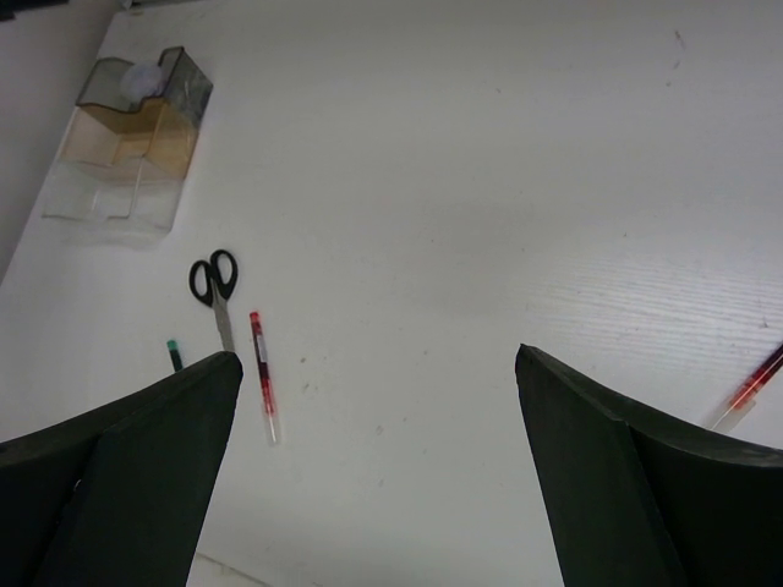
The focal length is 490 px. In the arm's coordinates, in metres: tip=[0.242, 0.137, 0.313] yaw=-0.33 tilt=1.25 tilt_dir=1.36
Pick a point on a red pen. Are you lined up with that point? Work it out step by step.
Red pen: at (270, 406)
Where the gripper would land if it went straight down: (507, 433)
Error right in the picture ≈ -0.231 m
Error up in the picture ≈ 0.034 m
Picture right, in the arm's axes = (cos(yaw), sin(yaw)) = (cos(-0.33), sin(-0.33)) = (0.946, -0.324)
Picture up, in the arm's axes = (-sin(yaw), cos(yaw)) = (0.324, 0.946)
Move = error right × picture right + error up × picture up = -0.231 × (0.946, -0.324) + 0.034 × (0.324, 0.946) = (-0.208, 0.107) m
Target = tip + move = (0.242, 0.137) + (-0.208, 0.107) = (0.034, 0.244) m
Length of the move = √((-0.208)² + 0.107²) = 0.234 m
Lined up (within 0.02 m)? 0.234 ≥ 0.02, so no
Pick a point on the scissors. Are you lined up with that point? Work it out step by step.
Scissors: at (218, 292)
Where the gripper would land if it went straight down: (507, 433)
Error right in the picture ≈ -0.307 m
Error up in the picture ≈ 0.163 m
Picture right, in the arm's axes = (cos(yaw), sin(yaw)) = (cos(-0.33), sin(-0.33)) = (0.946, -0.324)
Picture up, in the arm's axes = (-sin(yaw), cos(yaw)) = (0.324, 0.946)
Move = error right × picture right + error up × picture up = -0.307 × (0.946, -0.324) + 0.163 × (0.324, 0.946) = (-0.238, 0.254) m
Target = tip + move = (0.242, 0.137) + (-0.238, 0.254) = (0.004, 0.391) m
Length of the move = √((-0.238)² + 0.254²) = 0.348 m
Lined up (within 0.02 m)? 0.348 ≥ 0.02, so no
